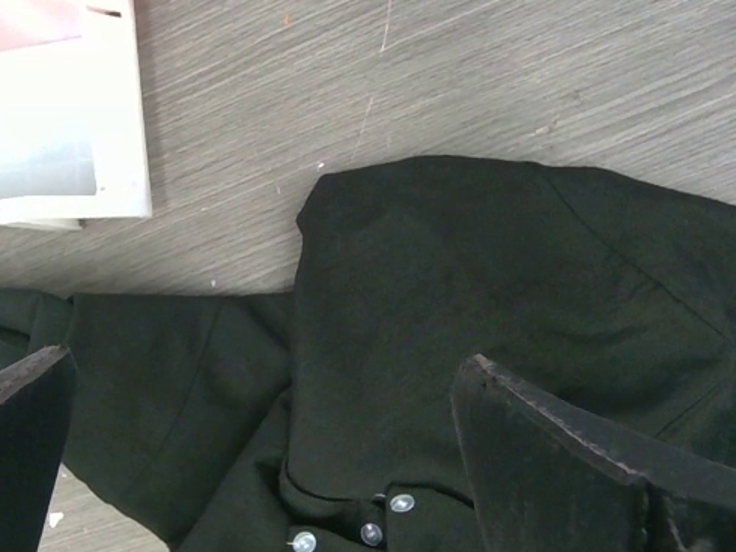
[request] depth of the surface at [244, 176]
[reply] Around 35.6 cm.
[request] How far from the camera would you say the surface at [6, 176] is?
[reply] The depth is 35.6 cm.
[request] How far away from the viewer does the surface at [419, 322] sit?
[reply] Estimated at 30.4 cm.
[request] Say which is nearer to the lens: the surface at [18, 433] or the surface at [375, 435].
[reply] The surface at [18, 433] is nearer.
